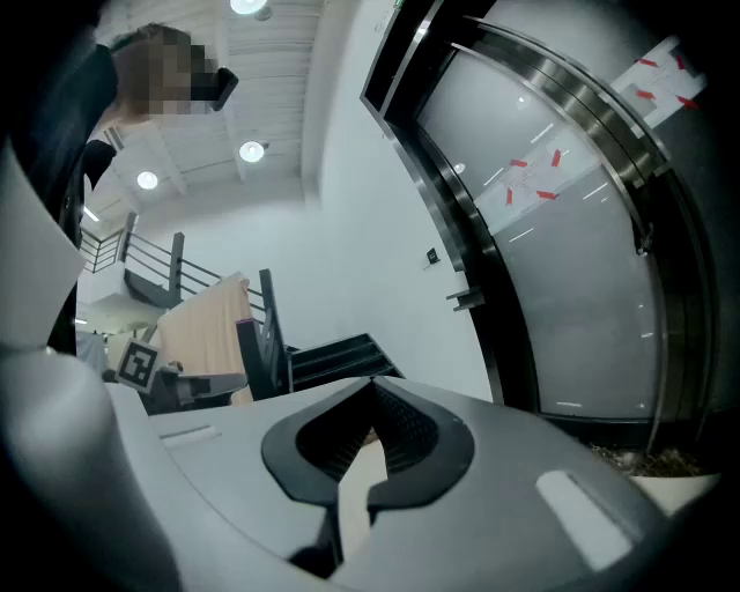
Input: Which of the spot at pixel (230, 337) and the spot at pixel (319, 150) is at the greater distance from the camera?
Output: The spot at pixel (319, 150).
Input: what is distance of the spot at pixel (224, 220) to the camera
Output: 11.7 feet.
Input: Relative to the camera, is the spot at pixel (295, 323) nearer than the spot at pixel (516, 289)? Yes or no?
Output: No.
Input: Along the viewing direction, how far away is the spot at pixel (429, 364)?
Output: 4.6 feet.
